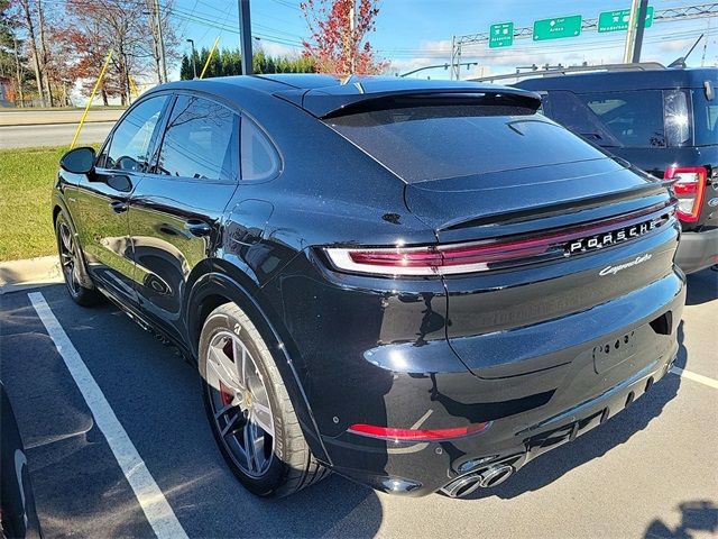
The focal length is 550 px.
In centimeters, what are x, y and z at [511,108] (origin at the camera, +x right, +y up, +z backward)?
(74, 78, -266)

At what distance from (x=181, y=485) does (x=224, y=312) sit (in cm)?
87

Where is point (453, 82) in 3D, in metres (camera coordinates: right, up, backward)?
(0.46, 0.90, -2.64)

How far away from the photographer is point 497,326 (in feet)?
5.80

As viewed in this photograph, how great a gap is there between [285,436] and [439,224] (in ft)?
3.30

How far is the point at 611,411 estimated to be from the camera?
6.97ft

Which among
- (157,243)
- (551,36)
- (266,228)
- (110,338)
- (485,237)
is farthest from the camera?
(551,36)

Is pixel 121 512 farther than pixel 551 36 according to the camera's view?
No

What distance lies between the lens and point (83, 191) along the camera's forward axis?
3920mm

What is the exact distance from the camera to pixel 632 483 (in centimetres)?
253

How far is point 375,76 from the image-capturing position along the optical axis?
2.83m

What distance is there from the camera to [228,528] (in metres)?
2.28

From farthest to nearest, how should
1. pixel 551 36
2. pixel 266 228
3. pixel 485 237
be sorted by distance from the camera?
1. pixel 551 36
2. pixel 266 228
3. pixel 485 237

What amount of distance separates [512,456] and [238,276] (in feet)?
4.00

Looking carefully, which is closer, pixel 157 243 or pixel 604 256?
pixel 604 256

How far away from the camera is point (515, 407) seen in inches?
70.7

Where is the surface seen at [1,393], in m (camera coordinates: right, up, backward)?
(-1.16, -0.40, -1.78)

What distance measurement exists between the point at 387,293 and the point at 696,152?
3749 mm

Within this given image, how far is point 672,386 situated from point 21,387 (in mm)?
4022

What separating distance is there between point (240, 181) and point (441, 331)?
1160 mm

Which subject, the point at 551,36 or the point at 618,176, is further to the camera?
the point at 551,36

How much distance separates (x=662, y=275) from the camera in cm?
238

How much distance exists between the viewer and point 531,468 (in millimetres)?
2621
